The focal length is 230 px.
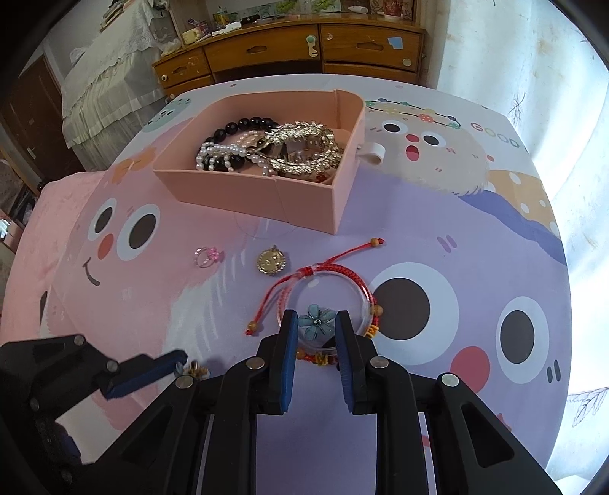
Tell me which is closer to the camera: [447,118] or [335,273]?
[335,273]

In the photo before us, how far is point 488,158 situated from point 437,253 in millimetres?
161

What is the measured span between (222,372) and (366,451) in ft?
0.341

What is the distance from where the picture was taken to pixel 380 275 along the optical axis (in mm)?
150

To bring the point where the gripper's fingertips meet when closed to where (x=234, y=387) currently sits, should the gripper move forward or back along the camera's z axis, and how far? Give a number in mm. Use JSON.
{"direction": "back", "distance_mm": 64}

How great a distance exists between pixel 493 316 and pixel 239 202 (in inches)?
8.20

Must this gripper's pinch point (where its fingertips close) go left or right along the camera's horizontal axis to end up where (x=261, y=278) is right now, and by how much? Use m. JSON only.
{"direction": "left", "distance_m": 0.037}

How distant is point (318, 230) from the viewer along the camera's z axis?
16.7cm

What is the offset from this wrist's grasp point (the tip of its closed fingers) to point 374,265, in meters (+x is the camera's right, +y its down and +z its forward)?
(0.039, -0.033, 0.024)

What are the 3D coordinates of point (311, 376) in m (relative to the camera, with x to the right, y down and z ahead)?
(-0.002, 0.069, 0.127)

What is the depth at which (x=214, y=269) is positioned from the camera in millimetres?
163

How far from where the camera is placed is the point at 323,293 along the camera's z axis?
148 millimetres

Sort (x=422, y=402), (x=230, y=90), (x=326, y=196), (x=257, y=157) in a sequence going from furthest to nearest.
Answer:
(x=230, y=90) → (x=257, y=157) → (x=326, y=196) → (x=422, y=402)

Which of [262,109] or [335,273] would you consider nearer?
[335,273]

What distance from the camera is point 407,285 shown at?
145 millimetres

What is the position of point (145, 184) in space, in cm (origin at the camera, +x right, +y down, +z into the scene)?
(-21.5, -9.7, 22.6)

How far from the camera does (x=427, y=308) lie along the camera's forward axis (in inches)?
5.38

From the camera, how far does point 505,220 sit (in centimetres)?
15.7

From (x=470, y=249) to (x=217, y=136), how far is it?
0.277 metres

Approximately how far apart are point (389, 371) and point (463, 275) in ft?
0.356

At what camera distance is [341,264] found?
6.13 inches

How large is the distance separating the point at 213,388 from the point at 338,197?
0.122 m

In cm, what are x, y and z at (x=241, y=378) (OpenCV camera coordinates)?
(-2.5, 4.0, 7.1)

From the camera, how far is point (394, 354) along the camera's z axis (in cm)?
12.8

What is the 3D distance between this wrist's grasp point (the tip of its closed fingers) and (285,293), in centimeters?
3.2

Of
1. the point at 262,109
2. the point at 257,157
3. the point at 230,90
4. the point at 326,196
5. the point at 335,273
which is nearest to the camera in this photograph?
the point at 326,196

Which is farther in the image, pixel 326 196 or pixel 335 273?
pixel 335 273
